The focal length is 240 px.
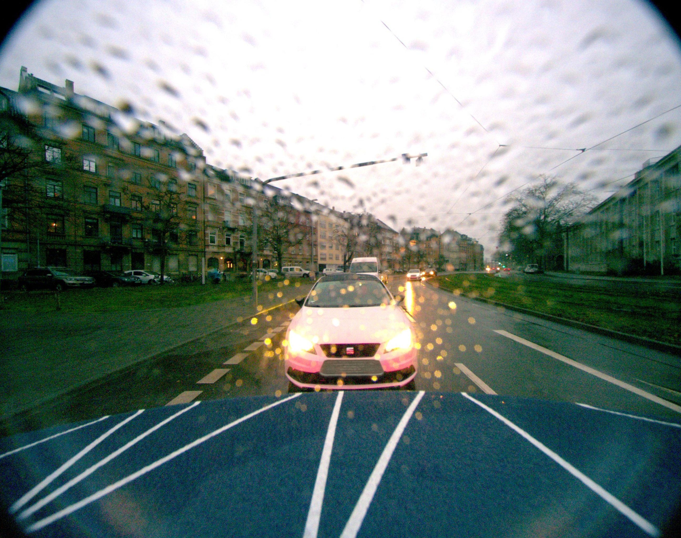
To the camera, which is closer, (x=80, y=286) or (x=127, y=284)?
(x=80, y=286)

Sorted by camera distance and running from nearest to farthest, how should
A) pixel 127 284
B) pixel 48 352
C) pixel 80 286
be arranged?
pixel 48 352 < pixel 80 286 < pixel 127 284

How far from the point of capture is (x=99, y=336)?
5.88 meters

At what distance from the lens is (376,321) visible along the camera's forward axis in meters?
3.41

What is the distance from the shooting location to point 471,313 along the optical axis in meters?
8.23

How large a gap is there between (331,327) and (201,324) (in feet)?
19.7

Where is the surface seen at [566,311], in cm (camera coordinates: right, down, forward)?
(725, 130, 772)

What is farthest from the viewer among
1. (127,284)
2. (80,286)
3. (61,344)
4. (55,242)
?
(55,242)

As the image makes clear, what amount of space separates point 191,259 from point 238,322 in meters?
32.8

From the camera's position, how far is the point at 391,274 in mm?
50649

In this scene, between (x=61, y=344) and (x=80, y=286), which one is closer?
(x=61, y=344)

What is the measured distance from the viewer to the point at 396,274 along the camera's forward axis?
5305 centimetres

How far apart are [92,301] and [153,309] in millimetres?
5264

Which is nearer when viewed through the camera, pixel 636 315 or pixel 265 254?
pixel 636 315

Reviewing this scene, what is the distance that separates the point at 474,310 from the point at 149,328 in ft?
34.6

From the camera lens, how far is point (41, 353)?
15.6 feet

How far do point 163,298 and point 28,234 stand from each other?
75.1 ft

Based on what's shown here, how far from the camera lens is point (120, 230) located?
2840 cm

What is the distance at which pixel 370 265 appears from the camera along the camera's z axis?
16520 millimetres

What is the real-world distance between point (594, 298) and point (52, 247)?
42276 mm

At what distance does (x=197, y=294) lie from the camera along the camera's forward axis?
49.2 feet

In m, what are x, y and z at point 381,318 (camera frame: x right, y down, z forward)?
(0.58, 0.69, 3.52)

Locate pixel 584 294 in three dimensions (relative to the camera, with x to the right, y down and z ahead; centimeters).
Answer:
(1216, 116, 1198)
